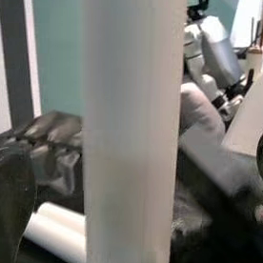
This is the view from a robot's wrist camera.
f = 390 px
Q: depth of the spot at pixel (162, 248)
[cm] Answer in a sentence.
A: Along the camera's viewing axis, the spot at pixel (162, 248) is 11.4 cm out.
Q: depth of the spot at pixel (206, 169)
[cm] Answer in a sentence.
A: Along the camera's viewing axis, the spot at pixel (206, 169) is 15.0 cm out.
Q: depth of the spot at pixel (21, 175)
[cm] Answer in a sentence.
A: Along the camera's viewing axis, the spot at pixel (21, 175) is 8.9 cm out.
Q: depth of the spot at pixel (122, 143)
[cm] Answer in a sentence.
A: Along the camera's viewing axis, the spot at pixel (122, 143) is 9.7 cm out.
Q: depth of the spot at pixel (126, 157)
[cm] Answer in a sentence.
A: Along the camera's viewing axis, the spot at pixel (126, 157) is 9.8 cm out.
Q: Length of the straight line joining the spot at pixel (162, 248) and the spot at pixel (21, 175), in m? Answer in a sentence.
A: The actual distance between the spot at pixel (162, 248) and the spot at pixel (21, 175) is close to 0.048 m.
